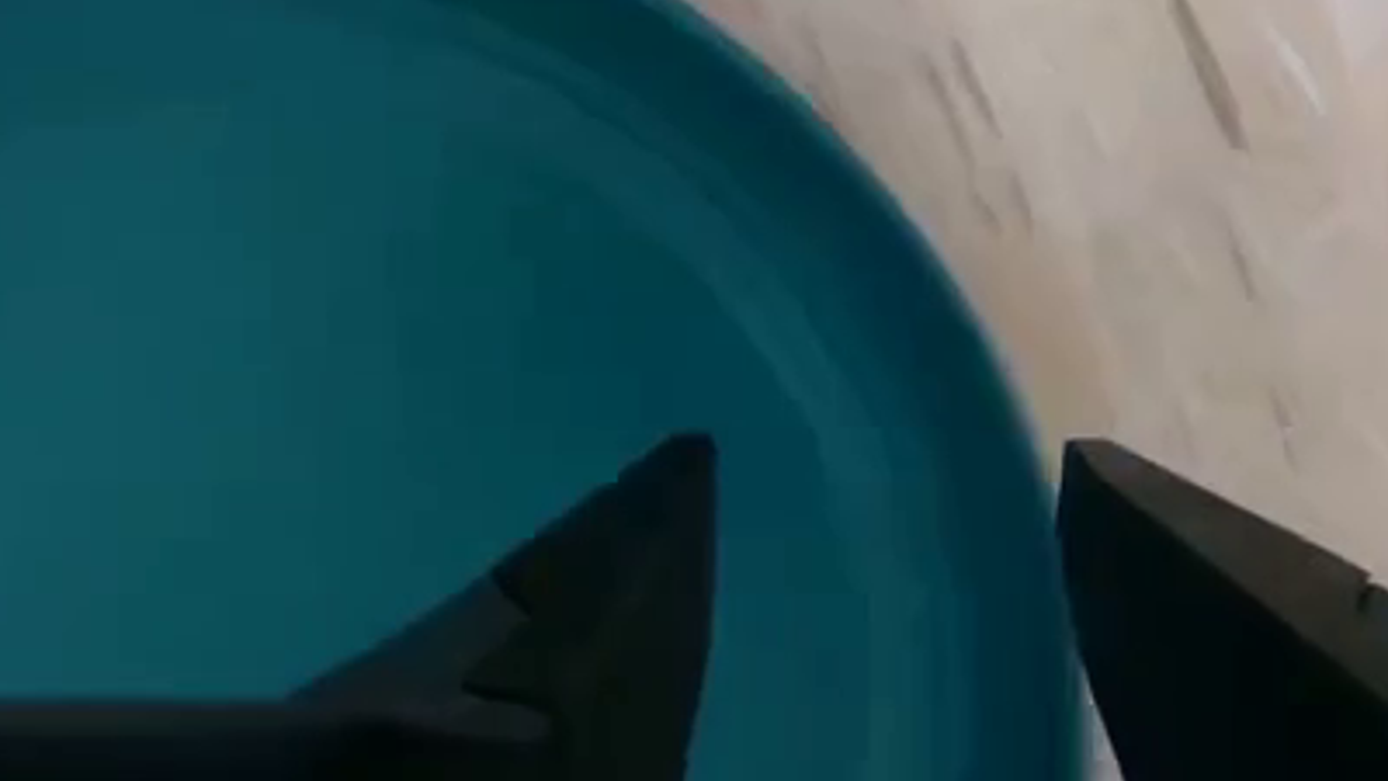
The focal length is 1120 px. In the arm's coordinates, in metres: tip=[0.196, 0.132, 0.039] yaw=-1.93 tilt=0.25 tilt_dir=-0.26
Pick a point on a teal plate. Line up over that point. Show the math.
Teal plate: pixel (248, 210)
Going straight down, the gripper lands at: (876, 380)
Offset right in the picture ≈ -0.081 m
Offset up in the picture ≈ 0.023 m
Picture right, in the arm's axes = (cos(yaw), sin(yaw)) = (cos(-1.93), sin(-1.93)) = (-0.352, -0.936)
Picture up, in the arm's axes = (-sin(yaw), cos(yaw)) = (0.936, -0.352)
Move = offset right × picture right + offset up × picture up = -0.081 × (-0.352, -0.936) + 0.023 × (0.936, -0.352) = (0.050, 0.068) m
Goal = tip + move = (0.196, 0.132) + (0.050, 0.068) = (0.246, 0.200) m
Distance to move = √(0.050² + 0.068²) = 0.084 m
Lined up before moving (within 0.02 m)? 0.084 ≥ 0.02, so no
